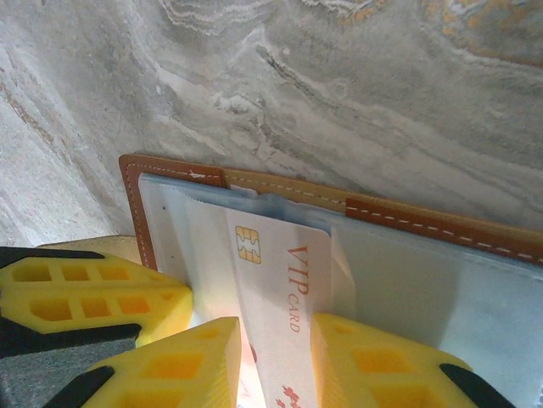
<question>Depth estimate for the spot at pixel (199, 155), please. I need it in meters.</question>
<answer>About 0.114 m.</answer>
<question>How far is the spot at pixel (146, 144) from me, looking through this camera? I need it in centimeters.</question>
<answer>12.9 cm, roughly.</answer>
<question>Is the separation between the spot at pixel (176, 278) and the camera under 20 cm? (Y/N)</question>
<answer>Y</answer>
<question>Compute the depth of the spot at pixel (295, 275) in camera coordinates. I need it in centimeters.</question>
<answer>Roughly 9.1 cm from the viewpoint.</answer>
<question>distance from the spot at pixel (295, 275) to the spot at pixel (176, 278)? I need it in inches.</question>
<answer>2.6 in</answer>
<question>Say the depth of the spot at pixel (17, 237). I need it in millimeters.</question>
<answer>288 mm or so.</answer>
